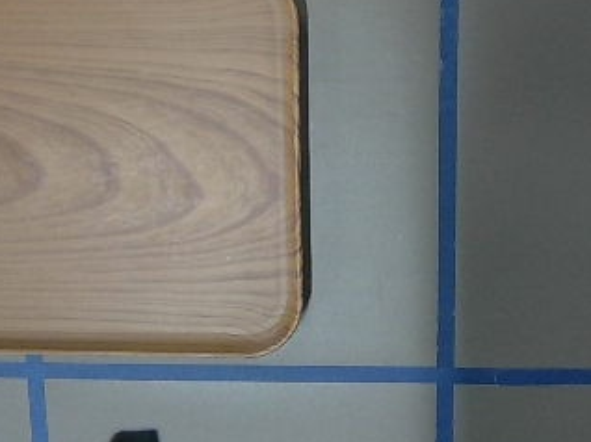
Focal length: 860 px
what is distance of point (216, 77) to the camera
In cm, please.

47.2 cm

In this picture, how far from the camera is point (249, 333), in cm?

50.7 cm

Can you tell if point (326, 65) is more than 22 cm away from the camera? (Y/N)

Y

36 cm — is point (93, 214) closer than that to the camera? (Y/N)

N

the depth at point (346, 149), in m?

0.476 m

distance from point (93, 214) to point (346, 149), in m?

0.149 m

